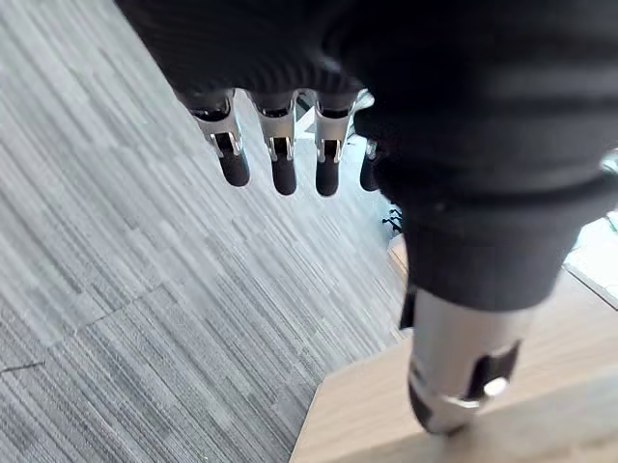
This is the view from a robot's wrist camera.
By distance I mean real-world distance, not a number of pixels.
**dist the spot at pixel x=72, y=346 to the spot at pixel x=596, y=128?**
30.3 in

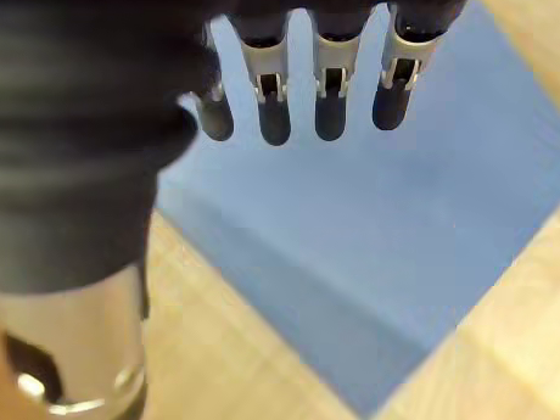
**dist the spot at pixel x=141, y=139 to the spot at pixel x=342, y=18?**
3.4 in

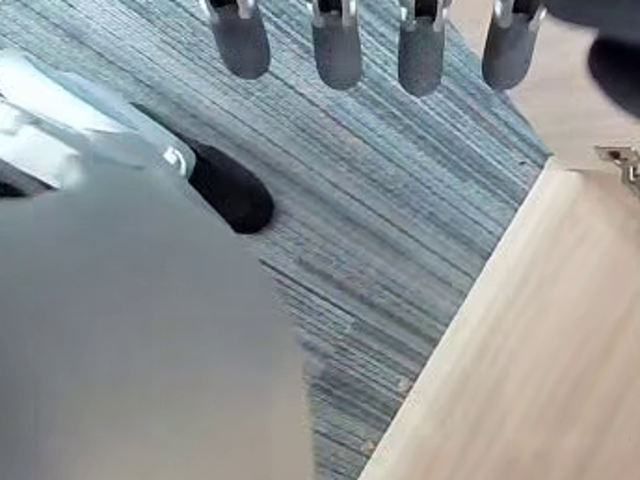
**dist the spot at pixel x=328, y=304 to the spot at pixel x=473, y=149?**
10.2 in

